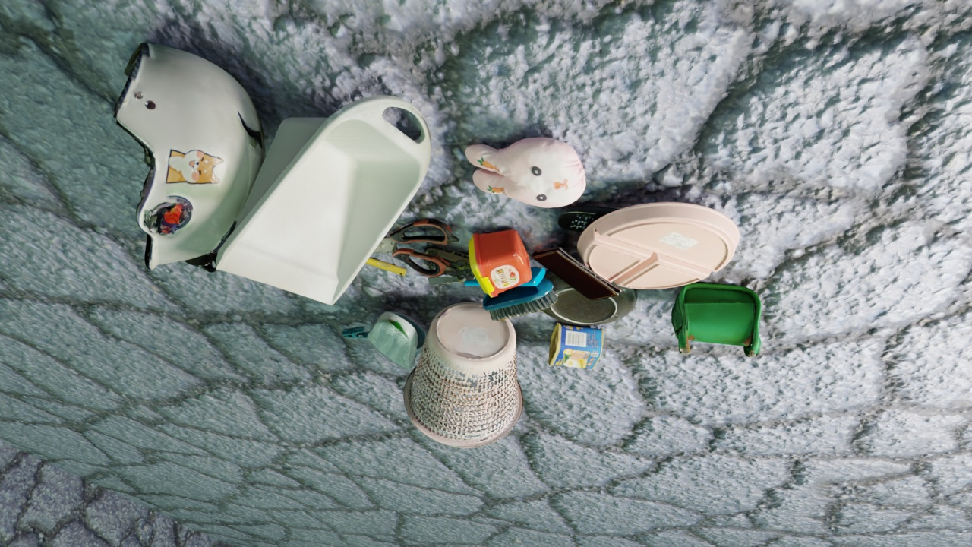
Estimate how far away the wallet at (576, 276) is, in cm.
107.0
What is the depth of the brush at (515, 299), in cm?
115.7
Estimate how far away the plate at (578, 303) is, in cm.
117.9
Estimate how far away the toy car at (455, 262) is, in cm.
112.6
